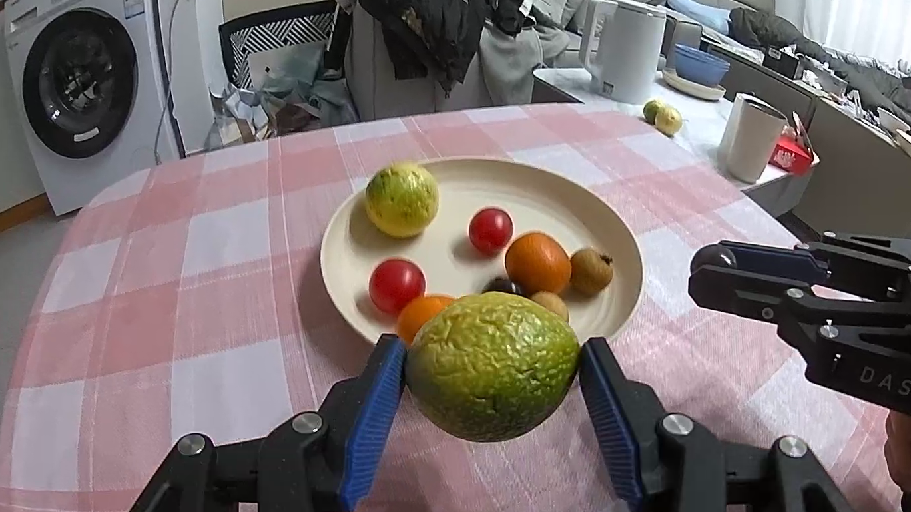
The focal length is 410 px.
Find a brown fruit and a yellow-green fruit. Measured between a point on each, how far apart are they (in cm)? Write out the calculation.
Brown fruit: pixel (590, 269), depth ≈ 23.6 cm
Yellow-green fruit: pixel (401, 197), depth ≈ 24.7 cm
Offset across the image ≈ 12.1 cm
Depth offset = 24.7 − 23.6 = 1.1 cm
Total distance = √(offset across the image² + depth offset²) = √(12.1² + 1.1²) = 12.1 cm
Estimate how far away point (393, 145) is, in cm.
39.2
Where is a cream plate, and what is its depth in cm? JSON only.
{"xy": [538, 200], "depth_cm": 31.7}
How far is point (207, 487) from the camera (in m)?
0.053
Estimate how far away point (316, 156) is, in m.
0.364
